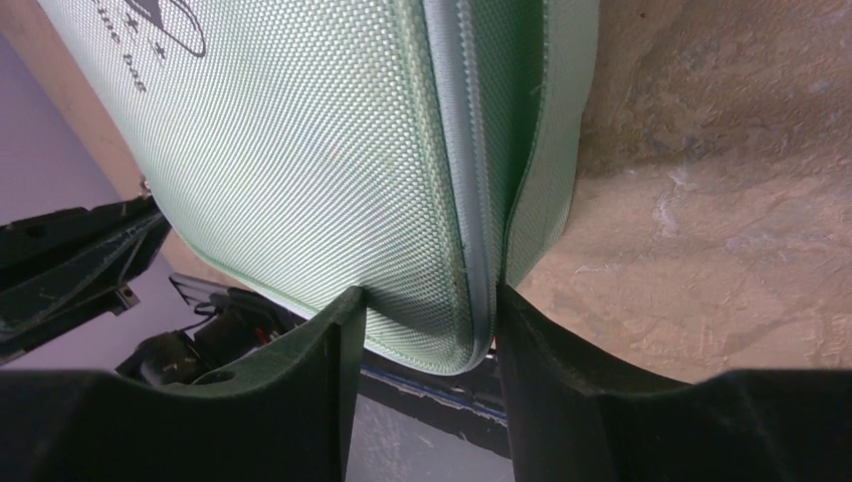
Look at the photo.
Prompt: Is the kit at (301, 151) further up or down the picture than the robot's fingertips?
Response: The kit at (301, 151) is further up in the picture.

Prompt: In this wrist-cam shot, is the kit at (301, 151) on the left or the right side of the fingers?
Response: Going by the photo, left.

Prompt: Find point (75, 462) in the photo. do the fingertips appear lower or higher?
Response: In the photo, the fingertips appear higher than point (75, 462).

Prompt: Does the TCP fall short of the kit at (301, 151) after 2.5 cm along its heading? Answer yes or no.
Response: no

